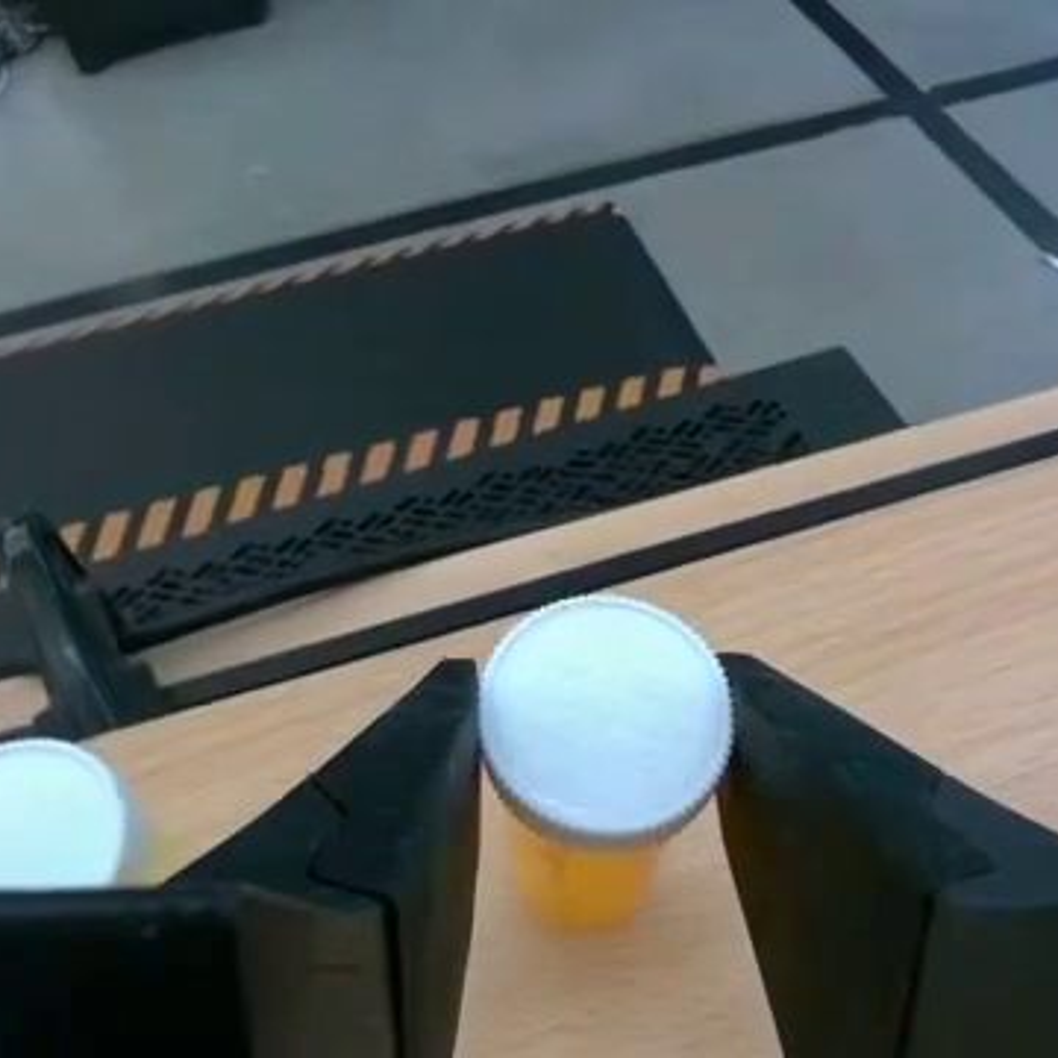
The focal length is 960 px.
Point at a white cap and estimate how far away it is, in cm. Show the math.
Position in the image: (606, 721)
Opposite edges: (605, 598), (605, 841)
Span in the image = 841 − 598 = 243 px
Physical span ≈ 2.6 cm
Distance from the camera = focal length × physical span ÷ span in the image = 960 × 2.6 ÷ 243 = 10.3 cm
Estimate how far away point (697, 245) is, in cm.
167.6
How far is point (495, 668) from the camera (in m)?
0.10
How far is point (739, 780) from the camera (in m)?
0.09
